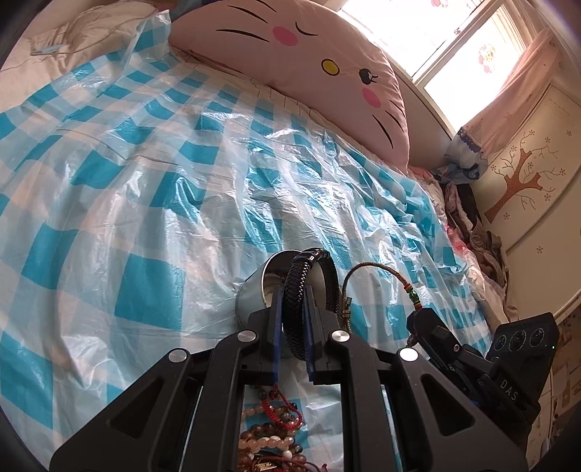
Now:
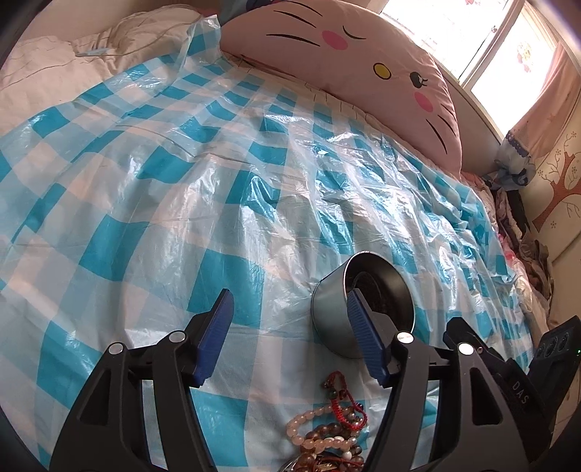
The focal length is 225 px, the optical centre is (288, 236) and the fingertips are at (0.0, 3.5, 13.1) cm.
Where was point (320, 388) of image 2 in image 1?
[249, 388]
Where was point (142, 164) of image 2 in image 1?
[77, 170]
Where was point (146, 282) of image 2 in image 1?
[77, 288]
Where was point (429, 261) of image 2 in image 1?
[365, 256]
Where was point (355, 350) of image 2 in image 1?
[285, 349]
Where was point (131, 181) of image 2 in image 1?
[66, 188]
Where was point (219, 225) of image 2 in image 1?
[143, 229]
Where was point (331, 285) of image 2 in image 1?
[254, 284]
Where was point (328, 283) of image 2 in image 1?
[252, 282]
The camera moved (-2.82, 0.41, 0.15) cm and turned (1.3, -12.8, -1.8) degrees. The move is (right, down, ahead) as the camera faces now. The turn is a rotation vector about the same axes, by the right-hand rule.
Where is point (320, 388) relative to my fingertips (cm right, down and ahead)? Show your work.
In image 1: (249, 388)
Lens distortion: too large to triangulate
Depth ≈ 15.4 cm
Right of the camera ≈ 2.6 cm
Down from the camera ≈ 12.6 cm
Offset = (right, down, depth) − fingertips = (2.6, 12.6, 15.4) − (0.0, 3.5, 13.1) = (2.6, 9.1, 2.3) cm
Would the fingertips close on that exact spot? no
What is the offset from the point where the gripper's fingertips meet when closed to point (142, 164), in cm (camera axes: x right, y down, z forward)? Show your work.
In image 1: (77, 170)
Lens distortion: too large to triangulate
Depth ≈ 19.5 cm
Right of the camera ≈ -15.7 cm
Down from the camera ≈ -7.7 cm
Offset = (right, down, depth) − fingertips = (-15.7, -7.7, 19.5) − (0.0, 3.5, 13.1) = (-15.7, -11.2, 6.4) cm
Would the fingertips close on that exact spot? no
